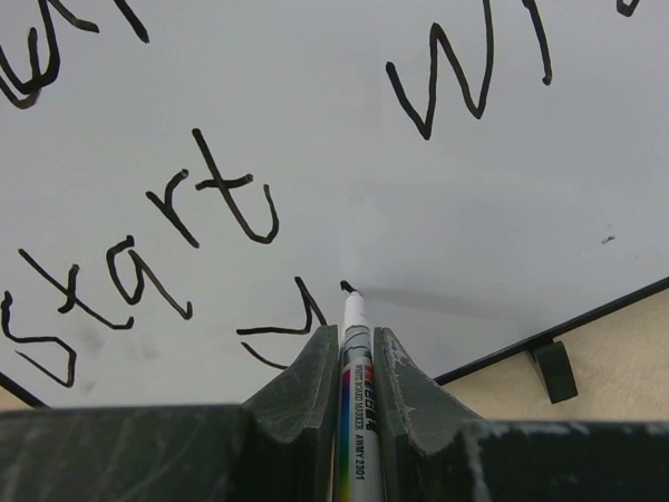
Judging by eye, the point at <588, 127> is 6.6 in from the camera.
The photo places the point at <374, 492> at a depth of 3.4 in.
Straight-line distance, the point at <44, 273> to the point at <108, 42>: 3.7 in.
The range from the camera to the point at <480, 317> is 8.4 in.
From the lens, the point at <329, 116> is about 6.5 in away.
Along the camera's viewing axis, the point at <253, 28> is 5.9 in out.
Comparing how far the point at <108, 42> and the point at <44, 273> are from the camera, the farther is the point at <44, 273>.
The 3D distance between the point at <374, 492> and the point at <588, 127> comes to 5.8 in.
